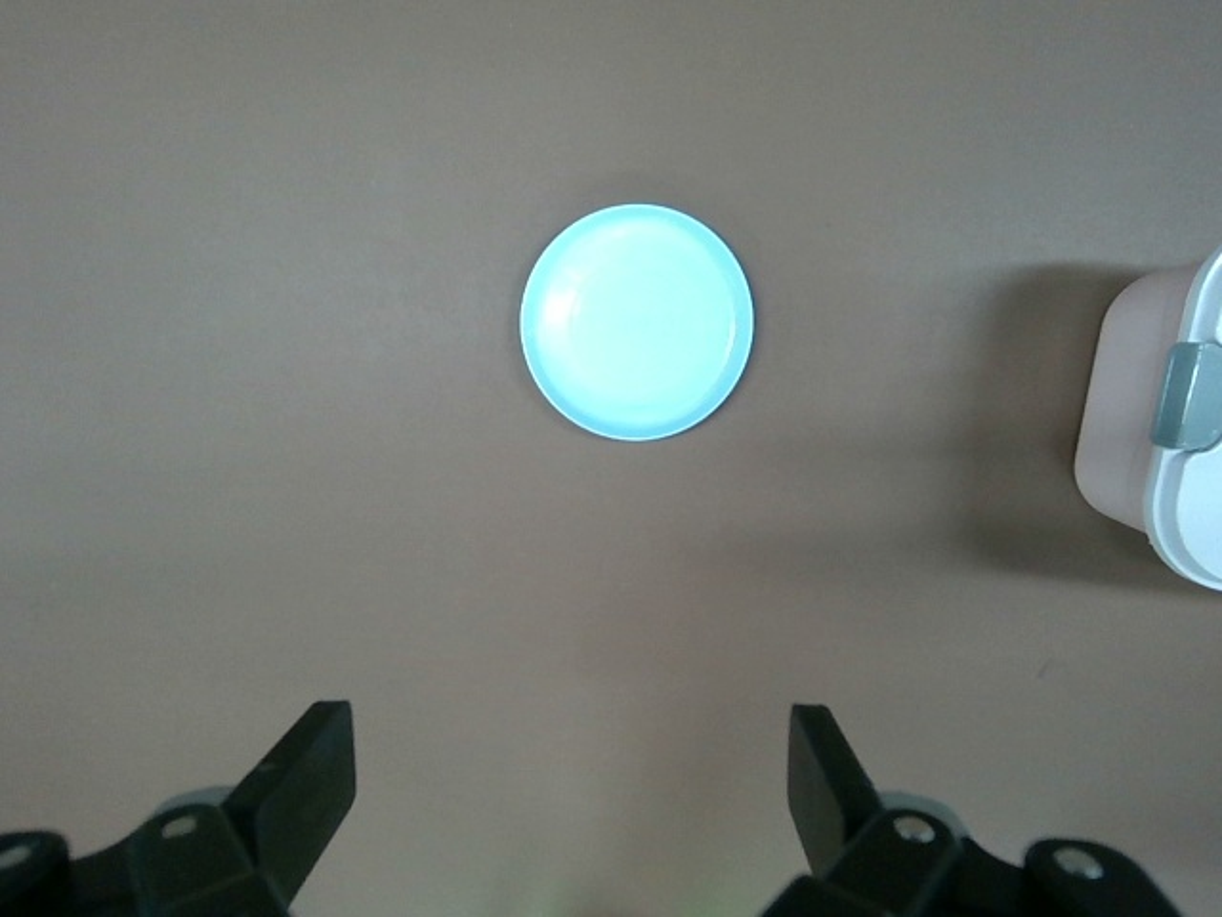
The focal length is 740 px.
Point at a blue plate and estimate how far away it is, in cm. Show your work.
Location: (638, 319)
Edges: (637, 205), (637, 440)
Size in pixels = 440 - 205 = 235 px
Physical size ≈ 18.5 cm
Distance = focal length * physical size / size in pixels = 740 * 18.5 / 235 = 58.3 cm
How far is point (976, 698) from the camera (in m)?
0.640
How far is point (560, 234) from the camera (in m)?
0.583
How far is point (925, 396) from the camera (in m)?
0.605
